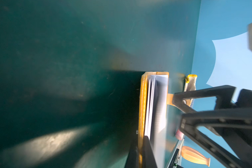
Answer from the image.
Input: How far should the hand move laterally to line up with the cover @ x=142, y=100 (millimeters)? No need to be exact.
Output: right 5 mm
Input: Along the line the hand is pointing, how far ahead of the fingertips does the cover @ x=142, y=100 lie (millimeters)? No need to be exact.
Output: 20 mm
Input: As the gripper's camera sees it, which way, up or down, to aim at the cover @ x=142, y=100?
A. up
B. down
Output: A
